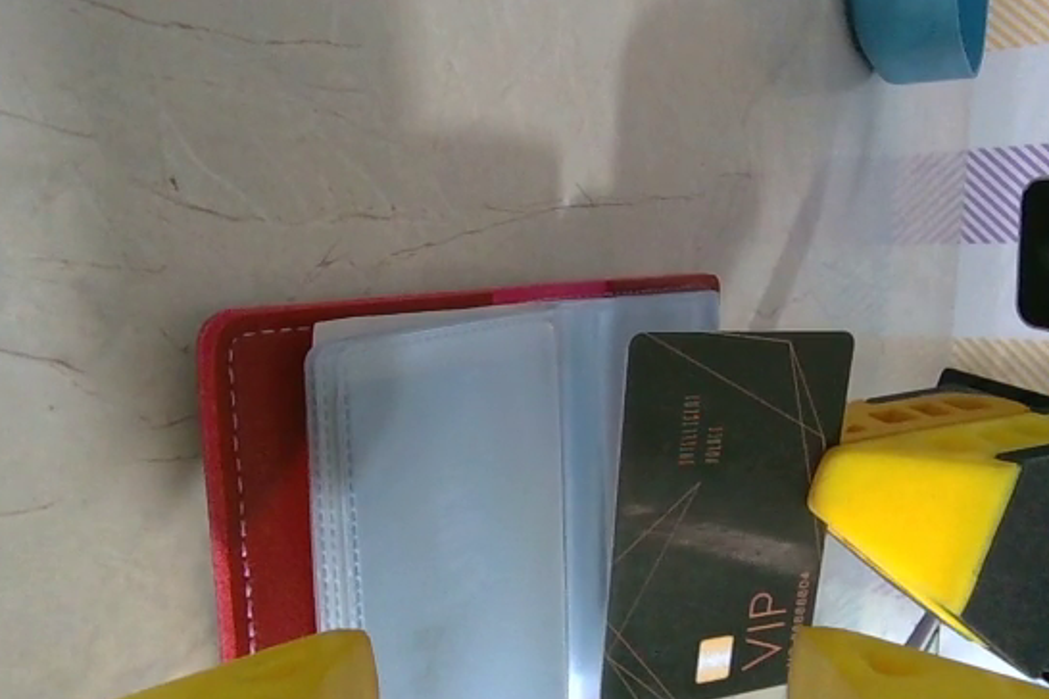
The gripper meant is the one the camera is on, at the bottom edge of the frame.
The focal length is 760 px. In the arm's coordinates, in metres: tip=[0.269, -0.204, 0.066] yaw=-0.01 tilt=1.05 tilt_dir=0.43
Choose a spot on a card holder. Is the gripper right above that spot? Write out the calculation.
Card holder: pixel (262, 479)
Where the gripper would land: (368, 610)
Offset right in the picture ≈ -0.014 m
Offset up in the picture ≈ 0.023 m
Picture right, in the arm's axes = (cos(yaw), sin(yaw)) = (cos(-0.01), sin(-0.01)) = (1.000, -0.010)
Picture up, in the arm's axes = (-sin(yaw), cos(yaw)) = (0.010, 1.000)
Move = offset right × picture right + offset up × picture up = -0.014 × (1.000, -0.010) + 0.023 × (0.010, 1.000) = (-0.014, 0.023) m
New position = tip + move = (0.269, -0.204) + (-0.014, 0.023) = (0.255, -0.181) m
Length of the move = √((-0.014)² + 0.023²) = 0.027 m
Lined up (within 0.02 m)? 0.027 ≥ 0.02, so no
